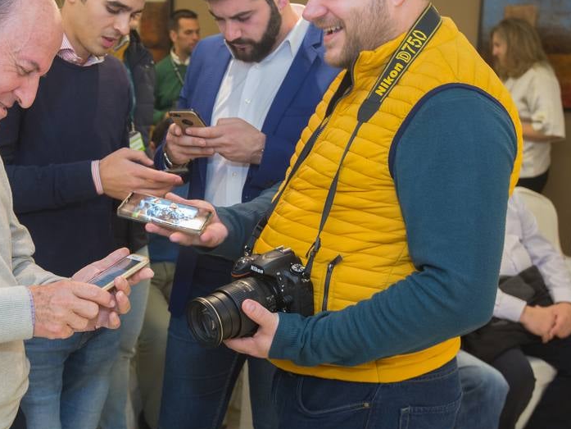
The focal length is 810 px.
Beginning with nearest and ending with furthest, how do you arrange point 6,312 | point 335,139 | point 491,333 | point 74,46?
point 6,312
point 335,139
point 74,46
point 491,333

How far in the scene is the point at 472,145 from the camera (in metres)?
1.32

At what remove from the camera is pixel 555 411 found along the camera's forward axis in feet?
11.0

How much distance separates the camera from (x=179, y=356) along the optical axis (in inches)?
81.8

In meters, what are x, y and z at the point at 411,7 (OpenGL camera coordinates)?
(0.22, 0.36, -1.48)

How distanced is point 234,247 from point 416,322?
0.64 meters

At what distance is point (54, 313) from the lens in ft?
4.22

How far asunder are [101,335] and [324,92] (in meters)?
0.84

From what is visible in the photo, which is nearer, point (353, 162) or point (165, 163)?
point (353, 162)

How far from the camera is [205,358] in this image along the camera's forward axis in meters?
2.05

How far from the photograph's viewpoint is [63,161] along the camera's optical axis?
6.29ft

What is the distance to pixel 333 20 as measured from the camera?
4.90 ft

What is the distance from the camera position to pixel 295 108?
6.95ft

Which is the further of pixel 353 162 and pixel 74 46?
pixel 74 46

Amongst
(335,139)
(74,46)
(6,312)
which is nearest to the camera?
(6,312)

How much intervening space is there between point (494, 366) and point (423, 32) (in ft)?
6.61

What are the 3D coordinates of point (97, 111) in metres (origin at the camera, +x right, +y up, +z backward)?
(-0.46, 0.25, -1.97)

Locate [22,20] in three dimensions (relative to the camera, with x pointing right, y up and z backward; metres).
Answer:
(-0.43, 0.32, -1.29)

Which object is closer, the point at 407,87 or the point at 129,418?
the point at 407,87

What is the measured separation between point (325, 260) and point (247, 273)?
14cm

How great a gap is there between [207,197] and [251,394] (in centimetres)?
57

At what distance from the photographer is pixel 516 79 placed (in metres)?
5.37

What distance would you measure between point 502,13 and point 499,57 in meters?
0.68
